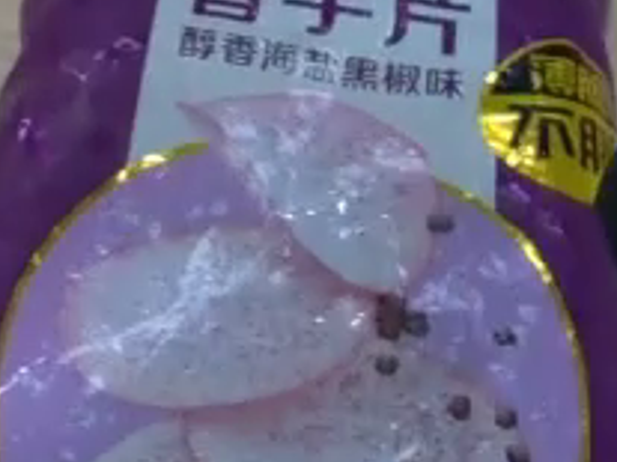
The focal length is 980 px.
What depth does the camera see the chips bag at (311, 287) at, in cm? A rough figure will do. about 16 centimeters
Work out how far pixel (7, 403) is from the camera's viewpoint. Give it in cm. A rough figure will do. about 15 centimeters
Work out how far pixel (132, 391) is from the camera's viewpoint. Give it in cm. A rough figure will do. about 15 centimeters
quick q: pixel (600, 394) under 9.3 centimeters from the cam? nope
